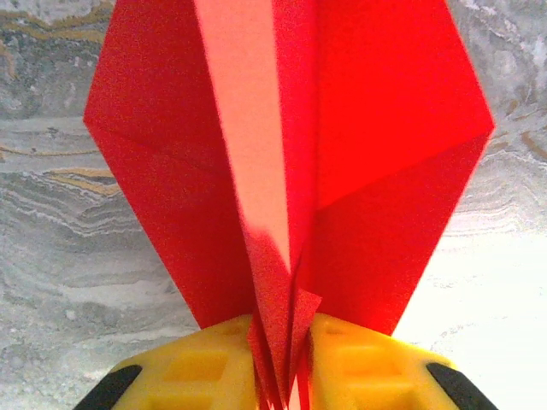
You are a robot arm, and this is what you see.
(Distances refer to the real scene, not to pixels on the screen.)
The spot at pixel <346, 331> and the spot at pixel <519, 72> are 10.4 cm apart.
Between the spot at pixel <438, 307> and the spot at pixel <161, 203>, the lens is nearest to the spot at pixel <161, 203>.
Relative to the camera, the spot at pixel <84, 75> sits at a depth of 8.6 cm.
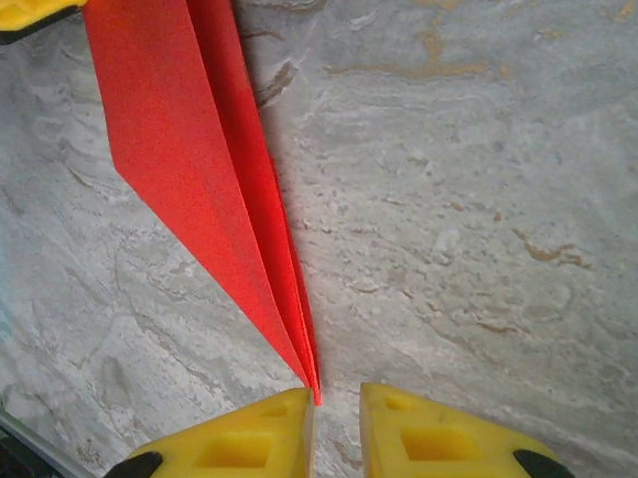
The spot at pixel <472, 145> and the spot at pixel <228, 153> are 7.8 cm apart.
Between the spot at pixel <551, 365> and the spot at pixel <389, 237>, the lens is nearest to the spot at pixel <551, 365>.
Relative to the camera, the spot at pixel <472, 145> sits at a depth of 9.6 cm.
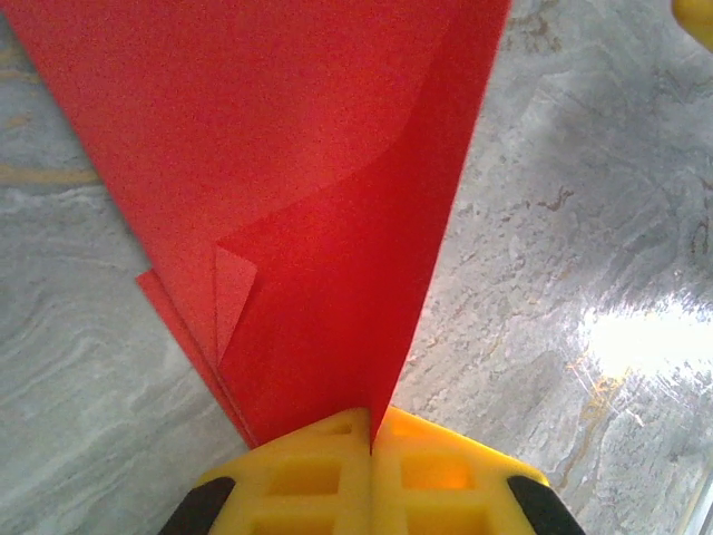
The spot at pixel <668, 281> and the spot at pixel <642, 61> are 8.0 cm apart.
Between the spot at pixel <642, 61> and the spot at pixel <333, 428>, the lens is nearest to the spot at pixel <333, 428>.
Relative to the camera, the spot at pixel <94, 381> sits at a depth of 7.4 cm.
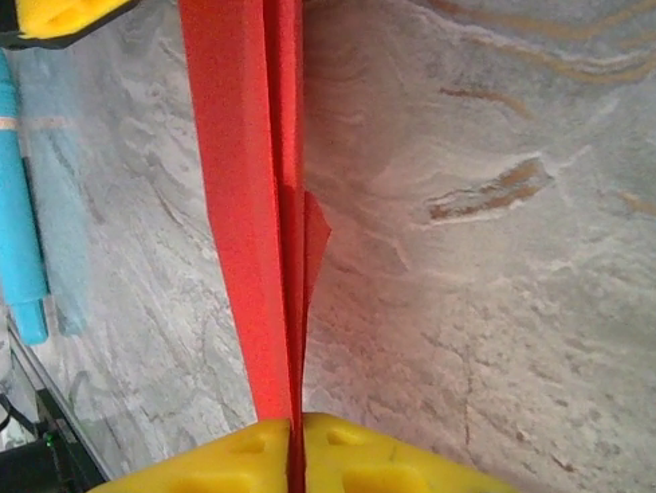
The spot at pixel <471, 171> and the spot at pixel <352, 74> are 3.6 cm apart.
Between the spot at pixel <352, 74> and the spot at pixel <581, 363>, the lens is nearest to the spot at pixel <581, 363>.
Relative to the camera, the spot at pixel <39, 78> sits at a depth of 32.9 cm.
